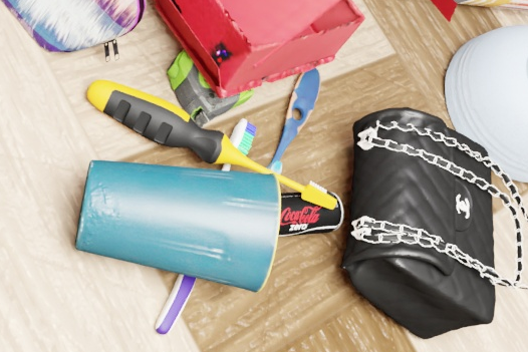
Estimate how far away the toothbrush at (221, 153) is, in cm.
66.1
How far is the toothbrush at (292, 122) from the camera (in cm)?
73.4
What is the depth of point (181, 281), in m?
0.65
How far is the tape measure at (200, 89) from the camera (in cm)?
70.4
